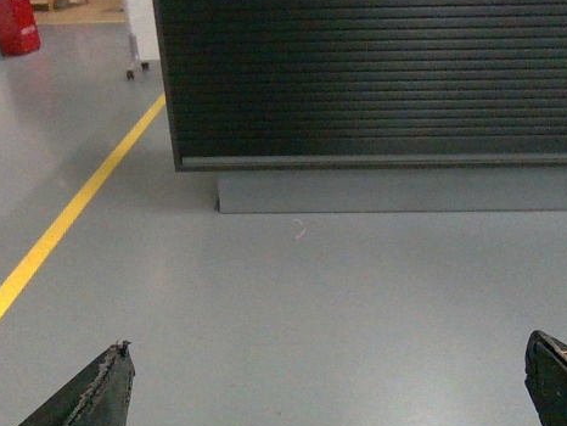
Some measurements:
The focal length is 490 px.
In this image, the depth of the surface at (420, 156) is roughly 1128 mm.
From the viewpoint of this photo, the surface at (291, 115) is 1085 mm away.
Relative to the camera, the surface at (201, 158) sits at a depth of 1143 mm.
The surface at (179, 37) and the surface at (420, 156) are 588 mm apart.
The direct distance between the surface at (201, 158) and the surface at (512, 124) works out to 708 mm.
